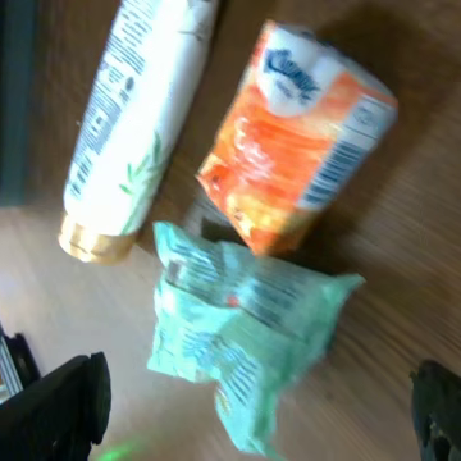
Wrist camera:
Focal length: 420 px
How deep is the soft light green packet relative to the fingertips, in the gripper's pointing direction in cm? 5.7 cm
